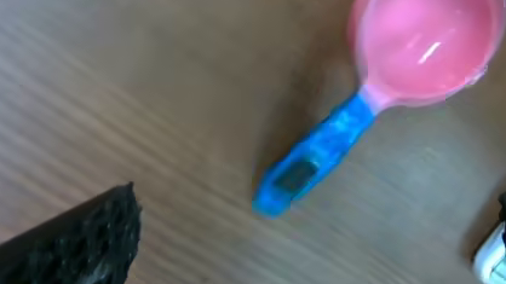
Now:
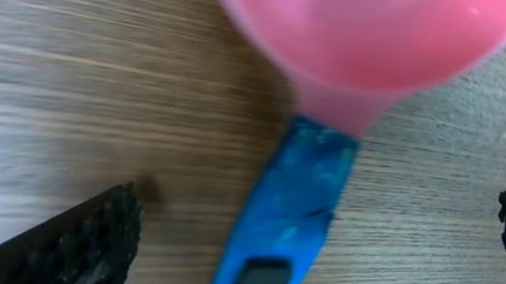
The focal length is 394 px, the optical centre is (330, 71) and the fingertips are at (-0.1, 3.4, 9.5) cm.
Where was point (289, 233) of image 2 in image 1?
[322, 154]
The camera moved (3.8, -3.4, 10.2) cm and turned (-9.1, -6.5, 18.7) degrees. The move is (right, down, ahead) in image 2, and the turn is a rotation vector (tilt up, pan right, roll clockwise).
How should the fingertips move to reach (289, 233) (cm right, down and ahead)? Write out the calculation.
Match in image 1: (322, 154)
Lens distortion: small
Corrected for the turn = (322, 154) rotated by (9.1, 6.5, -18.7) degrees = (383, 83)
Shift in y = 83 - 233 = -150 px
Pixels from centre = 83 - 71 = 12 px
Depth = (focal length * move down - pixels from centre * move ahead) / shift = (394 * (-3.4) - 12 * 10.2) / (-150) = (-1339.6 - 122.4) / (-150) = -1462 / (-150) = 9.7 cm
Right of the camera = (x - centre x) * depth / focal length = (289 - 330) * 9.7 / 394 = -1.0 cm
Down from the camera = (y - centre y) * depth / focal length = (233 - 71) * 9.7 / 394 = 4.0 cm
Offset = (right, down, depth) - fingertips = (-1.0, 4.0, 9.7) - (-0.1, 3.4, 9.5) = (-0.9, 0.6, 0.2) cm
Between the fingers? yes
